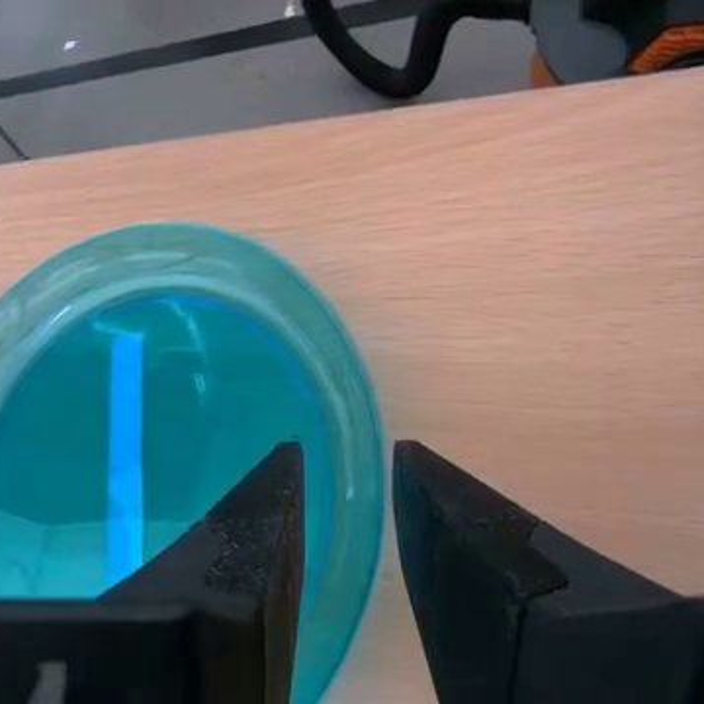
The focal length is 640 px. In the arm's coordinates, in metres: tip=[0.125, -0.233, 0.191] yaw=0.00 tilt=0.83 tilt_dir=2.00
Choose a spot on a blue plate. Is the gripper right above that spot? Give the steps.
Blue plate: pixel (163, 358)
Where the gripper would land: (432, 511)
Offset right in the picture ≈ -0.075 m
Offset up in the picture ≈ 0.047 m
Picture right, in the arm's axes = (cos(yaw), sin(yaw)) = (cos(0.00), sin(0.00)) = (1.000, 0.000)
Picture up, in the arm's axes = (-sin(yaw), cos(yaw)) = (0.000, 1.000)
Move = offset right × picture right + offset up × picture up = -0.075 × (1.000, 0.000) + 0.047 × (0.000, 1.000) = (-0.075, 0.047) m
Goal = tip + move = (0.125, -0.233) + (-0.075, 0.047) = (0.050, -0.186) m
Distance to move = √((-0.075)² + 0.047²) = 0.089 m
Lined up (within 0.02 m)? 0.089 ≥ 0.02, so no
